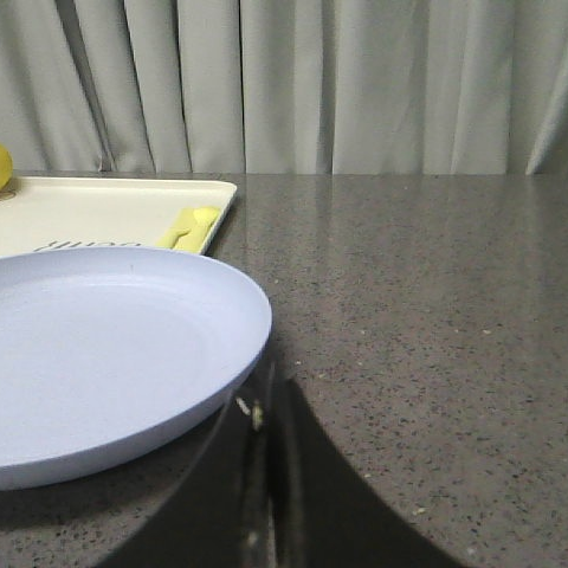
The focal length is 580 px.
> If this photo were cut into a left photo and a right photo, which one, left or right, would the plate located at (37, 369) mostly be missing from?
Right.
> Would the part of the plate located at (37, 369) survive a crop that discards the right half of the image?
Yes.
